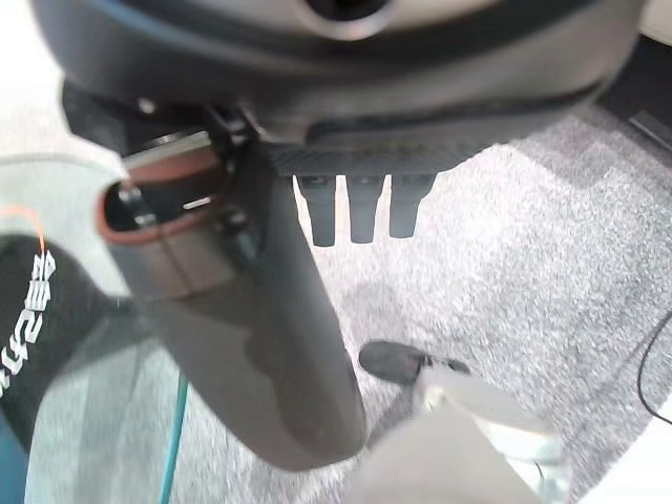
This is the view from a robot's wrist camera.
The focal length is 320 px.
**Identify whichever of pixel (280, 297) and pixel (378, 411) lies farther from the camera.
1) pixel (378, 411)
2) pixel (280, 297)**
1)

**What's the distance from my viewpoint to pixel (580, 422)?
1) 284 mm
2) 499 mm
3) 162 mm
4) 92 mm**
2)

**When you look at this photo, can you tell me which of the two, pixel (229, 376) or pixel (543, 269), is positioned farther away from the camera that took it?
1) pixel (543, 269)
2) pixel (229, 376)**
1)

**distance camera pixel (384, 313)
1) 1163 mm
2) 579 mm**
2)

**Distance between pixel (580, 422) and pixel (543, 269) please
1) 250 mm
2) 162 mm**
1)

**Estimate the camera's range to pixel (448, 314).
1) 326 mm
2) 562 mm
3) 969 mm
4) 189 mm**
2)

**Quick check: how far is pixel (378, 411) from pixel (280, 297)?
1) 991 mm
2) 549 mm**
2)

